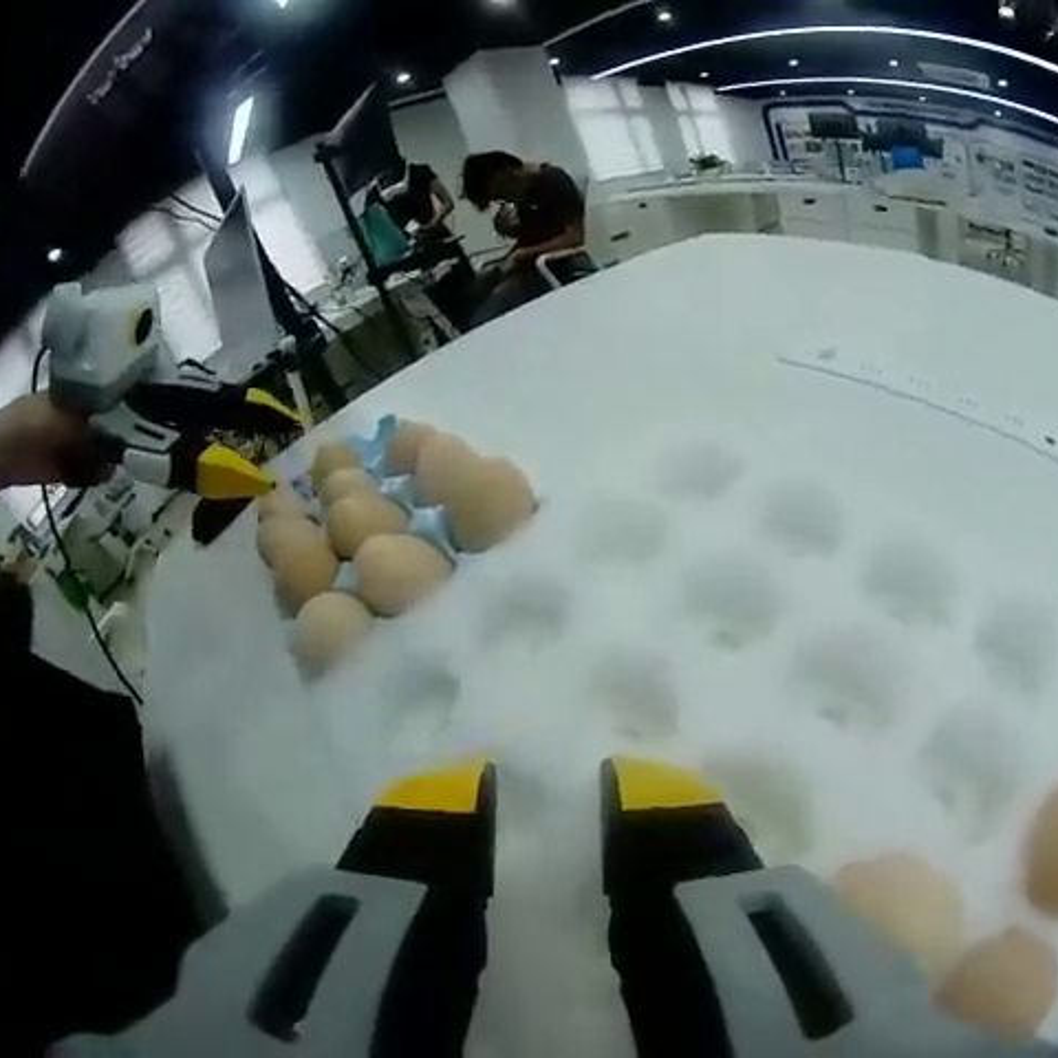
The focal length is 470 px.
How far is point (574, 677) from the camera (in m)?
0.15
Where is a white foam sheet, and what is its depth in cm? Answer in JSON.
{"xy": [801, 585], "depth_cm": 14.8}
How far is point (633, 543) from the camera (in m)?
0.19
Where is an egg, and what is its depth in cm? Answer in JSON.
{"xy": [400, 571], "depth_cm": 19.6}
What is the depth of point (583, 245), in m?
1.67
